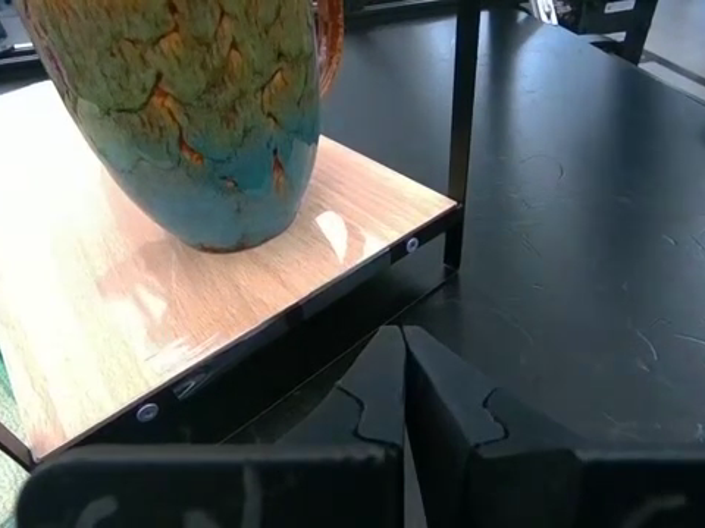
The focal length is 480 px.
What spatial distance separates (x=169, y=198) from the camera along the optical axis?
0.606ft

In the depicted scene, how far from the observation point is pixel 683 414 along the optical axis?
0.615ft

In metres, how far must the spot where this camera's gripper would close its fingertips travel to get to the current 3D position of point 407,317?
0.134

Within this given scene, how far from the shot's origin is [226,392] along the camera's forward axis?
21.8cm

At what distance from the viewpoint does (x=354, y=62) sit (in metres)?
0.534

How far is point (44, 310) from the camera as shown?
20.2cm

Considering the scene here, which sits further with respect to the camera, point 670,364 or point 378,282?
point 378,282

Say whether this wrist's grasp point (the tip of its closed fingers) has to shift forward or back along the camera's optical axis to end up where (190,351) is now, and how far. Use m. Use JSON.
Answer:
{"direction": "forward", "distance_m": 0.071}

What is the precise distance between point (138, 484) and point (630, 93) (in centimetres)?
48.7

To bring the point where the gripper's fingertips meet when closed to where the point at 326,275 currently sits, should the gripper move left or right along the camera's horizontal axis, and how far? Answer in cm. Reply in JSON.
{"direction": "left", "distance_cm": 2.3}

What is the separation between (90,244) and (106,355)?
3.13 inches

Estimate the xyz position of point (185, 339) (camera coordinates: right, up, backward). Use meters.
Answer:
(-0.065, -0.029, -0.185)

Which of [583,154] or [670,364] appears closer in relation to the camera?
[670,364]

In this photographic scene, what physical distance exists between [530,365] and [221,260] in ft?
0.489

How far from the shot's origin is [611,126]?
0.371 m

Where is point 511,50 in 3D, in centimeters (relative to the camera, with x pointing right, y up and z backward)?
(17.5, 23.4, -51.8)

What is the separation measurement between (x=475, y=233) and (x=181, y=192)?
0.573 ft

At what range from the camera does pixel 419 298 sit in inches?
9.87

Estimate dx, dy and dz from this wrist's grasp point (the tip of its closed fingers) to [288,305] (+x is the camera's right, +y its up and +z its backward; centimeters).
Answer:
(-3.8, 0.3, -8.5)

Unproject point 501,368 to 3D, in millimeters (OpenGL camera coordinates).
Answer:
(67, -48, -213)

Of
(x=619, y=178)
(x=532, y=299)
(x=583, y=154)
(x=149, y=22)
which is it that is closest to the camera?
(x=149, y=22)

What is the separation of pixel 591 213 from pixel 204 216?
0.229m

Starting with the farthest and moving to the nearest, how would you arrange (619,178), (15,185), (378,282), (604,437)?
(619,178) → (15,185) → (378,282) → (604,437)

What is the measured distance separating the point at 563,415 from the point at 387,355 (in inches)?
5.56

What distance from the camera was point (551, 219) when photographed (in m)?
0.291

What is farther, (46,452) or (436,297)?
(436,297)

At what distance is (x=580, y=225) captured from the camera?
0.283 meters
